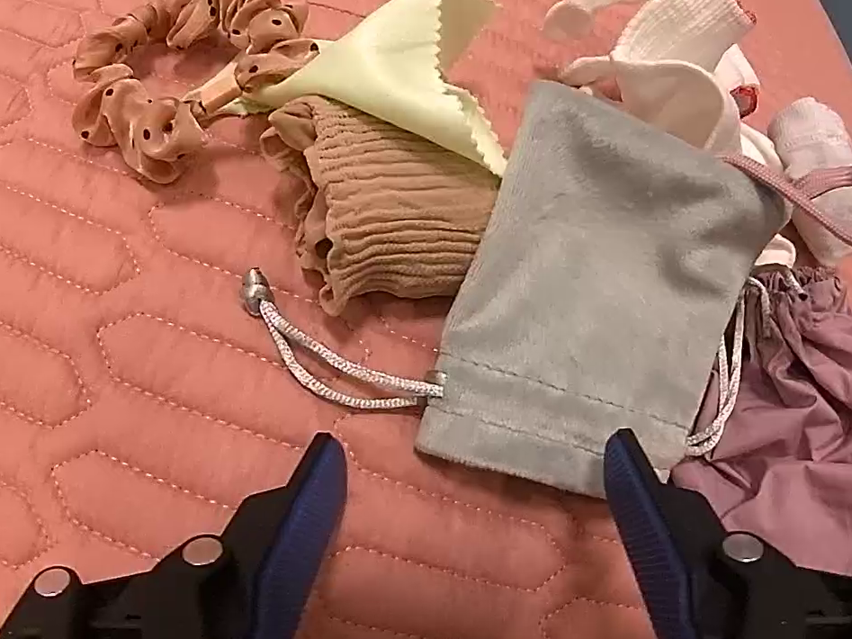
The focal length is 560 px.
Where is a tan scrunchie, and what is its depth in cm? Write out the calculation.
Pixel: (392, 211)
Edge pixels: (320, 303), (397, 128)
Span in pixels = sqrt((397 - 320)^2 + (303 - 128)^2) = 191 px
Real span ≈ 4.5 cm
Depth = focal length * real span / span in pixels = 560 * 4.5 / 191 = 13.2 cm
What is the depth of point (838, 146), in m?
0.19
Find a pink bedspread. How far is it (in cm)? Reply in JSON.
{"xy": [7, 362], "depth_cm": 10.0}
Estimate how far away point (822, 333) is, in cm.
14.0
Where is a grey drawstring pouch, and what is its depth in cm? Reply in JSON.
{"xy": [623, 240], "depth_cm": 13.0}
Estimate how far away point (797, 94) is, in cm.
28.9
